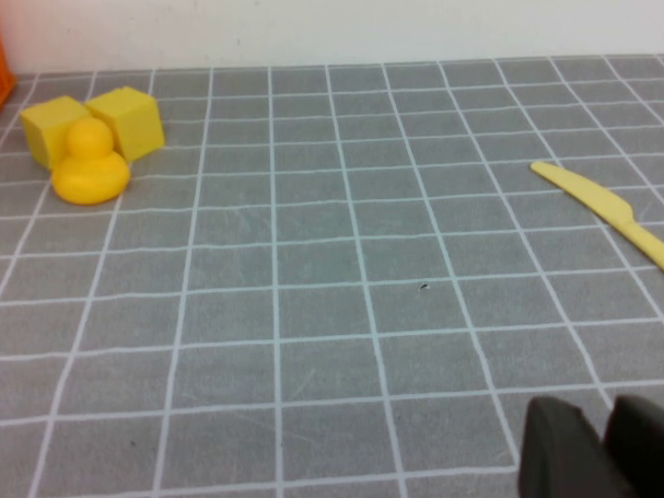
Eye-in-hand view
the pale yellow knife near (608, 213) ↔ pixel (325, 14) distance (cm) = 30
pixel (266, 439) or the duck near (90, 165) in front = pixel (266, 439)
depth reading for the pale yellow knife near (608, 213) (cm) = 44
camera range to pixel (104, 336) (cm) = 34
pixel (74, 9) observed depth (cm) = 56
